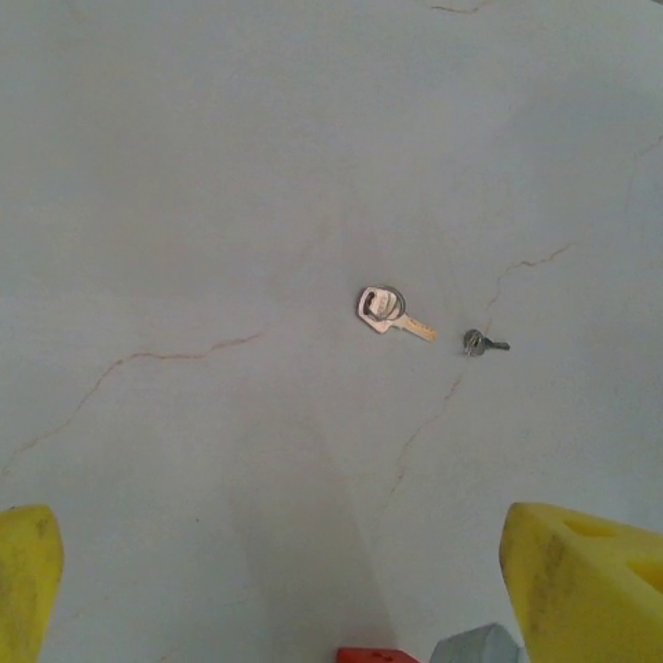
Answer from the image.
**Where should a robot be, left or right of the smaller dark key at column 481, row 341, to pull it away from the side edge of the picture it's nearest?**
left

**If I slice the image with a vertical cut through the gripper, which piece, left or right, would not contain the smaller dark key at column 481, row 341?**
left

